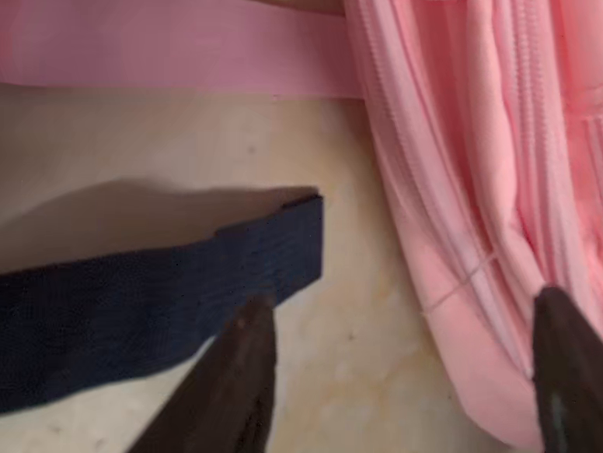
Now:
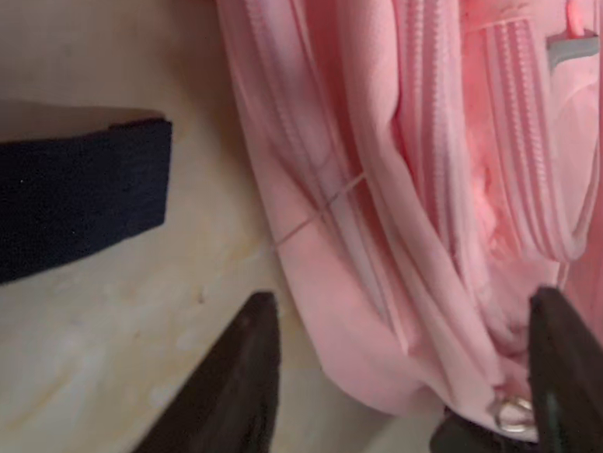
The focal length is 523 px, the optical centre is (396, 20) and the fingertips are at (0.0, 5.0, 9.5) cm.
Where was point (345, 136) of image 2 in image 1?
[477, 222]
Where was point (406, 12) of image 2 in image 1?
[519, 123]
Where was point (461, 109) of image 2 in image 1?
[570, 191]
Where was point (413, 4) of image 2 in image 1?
[524, 116]
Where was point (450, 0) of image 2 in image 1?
[554, 107]
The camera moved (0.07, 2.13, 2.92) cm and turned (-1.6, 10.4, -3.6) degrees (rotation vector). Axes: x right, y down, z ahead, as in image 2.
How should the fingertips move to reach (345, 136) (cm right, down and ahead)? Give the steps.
In image 1: (477, 222)
Lens distortion: small, but non-square pixels can throw off triangulation
Estimated depth ≈ 11.9 cm
Right of the camera = (x - centre x) * depth / focal length = (345 - 396) * 11.9 / 523 = -1.2 cm
Down from the camera = (y - centre y) * depth / focal length = (136 - 20) * 11.9 / 523 = 2.6 cm
From the fingertips = (right, down, depth) - fingertips = (-1.2, 2.6, 11.9) - (0.0, 5.0, 9.5) = (-1.2, -2.4, 2.4) cm
Between the fingers? no
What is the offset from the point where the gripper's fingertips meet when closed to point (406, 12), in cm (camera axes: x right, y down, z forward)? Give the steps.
In image 1: (519, 123)
Lens distortion: small, but non-square pixels can throw off triangulation
Estimated depth ≈ 10.8 cm
Right of the camera = (x - centre x) * depth / focal length = (406 - 396) * 10.8 / 523 = 0.2 cm
Down from the camera = (y - centre y) * depth / focal length = (12 - 20) * 10.8 / 523 = -0.2 cm
From the fingertips = (right, down, depth) - fingertips = (0.2, -0.2, 10.8) - (0.0, 5.0, 9.5) = (0.2, -5.2, 1.3) cm
Between the fingers? no
